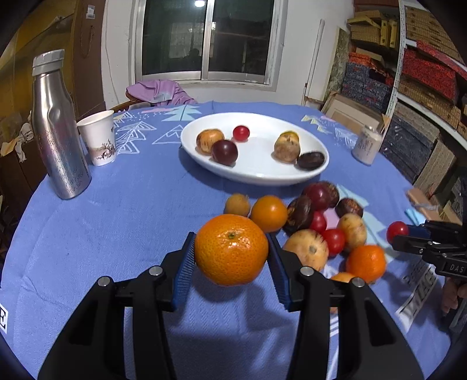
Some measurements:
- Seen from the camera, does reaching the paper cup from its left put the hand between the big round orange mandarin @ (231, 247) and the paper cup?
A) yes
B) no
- B) no
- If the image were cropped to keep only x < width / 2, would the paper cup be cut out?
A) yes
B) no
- B) no
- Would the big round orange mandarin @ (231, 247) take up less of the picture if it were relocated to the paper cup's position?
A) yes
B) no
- A) yes
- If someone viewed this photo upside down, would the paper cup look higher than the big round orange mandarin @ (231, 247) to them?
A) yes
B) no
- B) no
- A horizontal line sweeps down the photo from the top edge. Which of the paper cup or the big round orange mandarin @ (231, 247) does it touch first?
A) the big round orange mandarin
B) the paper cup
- B) the paper cup
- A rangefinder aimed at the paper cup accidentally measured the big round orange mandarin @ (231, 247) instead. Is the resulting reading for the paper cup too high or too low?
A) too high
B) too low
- B) too low
